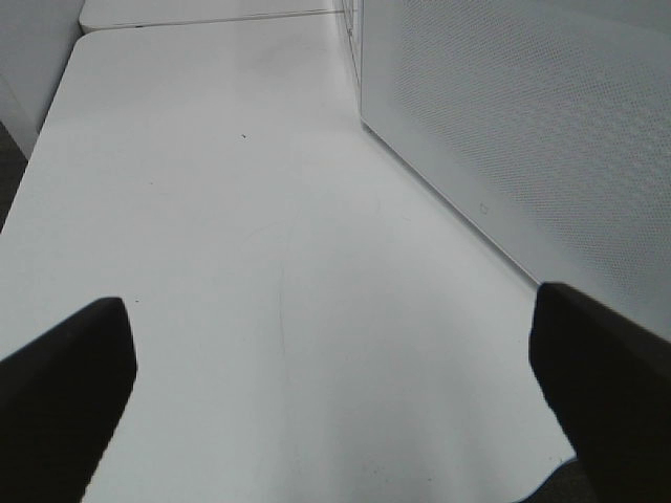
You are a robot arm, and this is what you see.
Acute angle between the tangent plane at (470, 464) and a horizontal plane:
0 deg
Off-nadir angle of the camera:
37 deg
